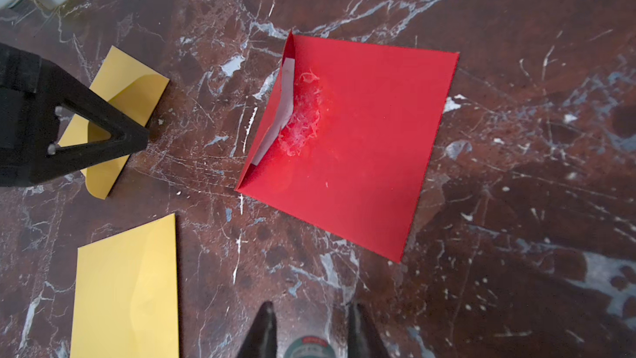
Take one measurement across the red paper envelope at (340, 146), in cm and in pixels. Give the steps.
Physical span ≈ 10.9 cm
Opposite edges: (317, 226), (370, 44)
Span in pixels = √((370 - 317)² + (226 - 44)²) = 190 px
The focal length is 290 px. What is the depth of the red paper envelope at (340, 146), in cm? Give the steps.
Depth = focal length × physical span / span in pixels = 290 × 10.9 / 190 = 16.6 cm
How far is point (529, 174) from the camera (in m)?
0.136
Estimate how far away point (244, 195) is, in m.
0.196
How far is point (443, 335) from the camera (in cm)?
13.3
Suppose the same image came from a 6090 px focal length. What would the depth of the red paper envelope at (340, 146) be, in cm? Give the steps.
Depth = focal length × physical span / span in pixels = 6090 × 10.9 / 190 = 349.4 cm
